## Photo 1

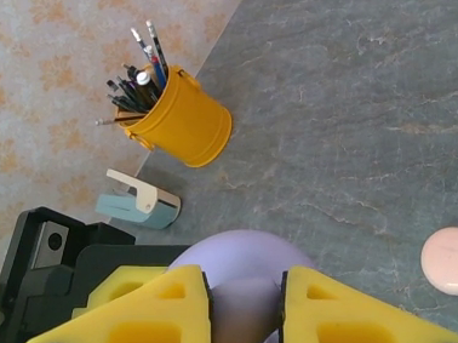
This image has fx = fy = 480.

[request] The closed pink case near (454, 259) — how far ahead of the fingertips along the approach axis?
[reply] 196 mm
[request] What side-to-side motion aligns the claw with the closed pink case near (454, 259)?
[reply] Right by 150 mm
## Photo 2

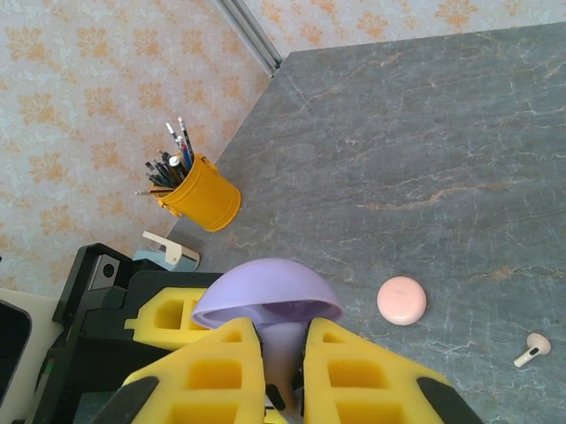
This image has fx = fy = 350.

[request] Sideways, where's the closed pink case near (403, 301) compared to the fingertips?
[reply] Right by 117 mm
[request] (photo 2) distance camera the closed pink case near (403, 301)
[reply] 347 mm
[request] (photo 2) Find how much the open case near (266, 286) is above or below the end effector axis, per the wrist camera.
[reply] Up by 13 mm
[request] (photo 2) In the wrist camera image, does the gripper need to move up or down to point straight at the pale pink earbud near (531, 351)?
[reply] Down
